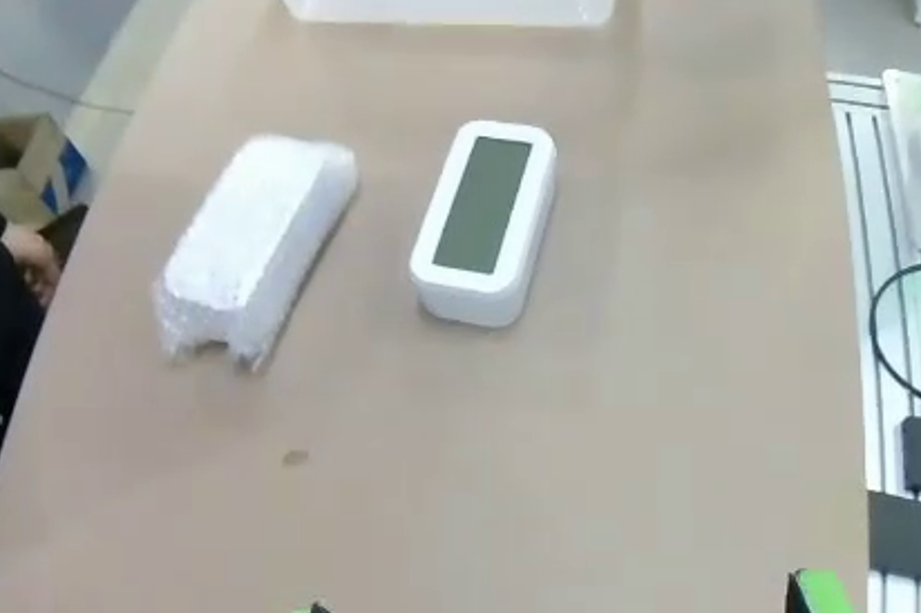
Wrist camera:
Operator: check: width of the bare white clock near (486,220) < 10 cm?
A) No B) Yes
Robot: B
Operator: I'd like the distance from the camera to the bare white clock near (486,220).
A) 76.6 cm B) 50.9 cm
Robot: B
